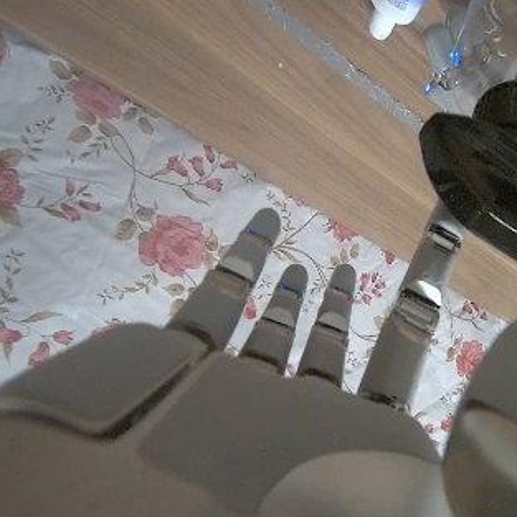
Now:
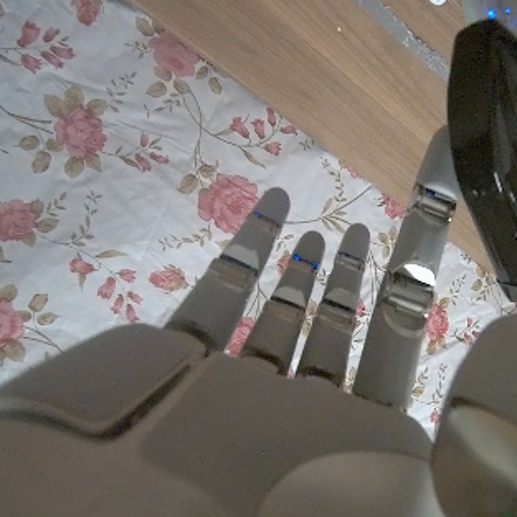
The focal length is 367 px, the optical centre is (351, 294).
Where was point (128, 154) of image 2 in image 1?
[52, 204]
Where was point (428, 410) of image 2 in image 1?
hidden
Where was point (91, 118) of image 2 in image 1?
[4, 169]
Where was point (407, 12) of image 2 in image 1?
[348, 47]
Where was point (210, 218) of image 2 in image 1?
[154, 263]
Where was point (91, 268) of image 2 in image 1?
[18, 335]
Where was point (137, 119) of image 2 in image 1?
[60, 167]
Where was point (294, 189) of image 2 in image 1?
[239, 222]
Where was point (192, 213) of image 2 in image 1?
[133, 260]
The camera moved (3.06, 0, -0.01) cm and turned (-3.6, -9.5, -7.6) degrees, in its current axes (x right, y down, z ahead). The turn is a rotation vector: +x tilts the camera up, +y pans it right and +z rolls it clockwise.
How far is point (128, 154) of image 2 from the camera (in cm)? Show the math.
Same point in image 1: (52, 204)
Lens distortion: small, but non-square pixels can throw off triangulation
Depth ≈ 48.2 cm
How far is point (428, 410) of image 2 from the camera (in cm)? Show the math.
Same point in image 1: hidden, so can't triangulate
Depth ≈ 65.2 cm
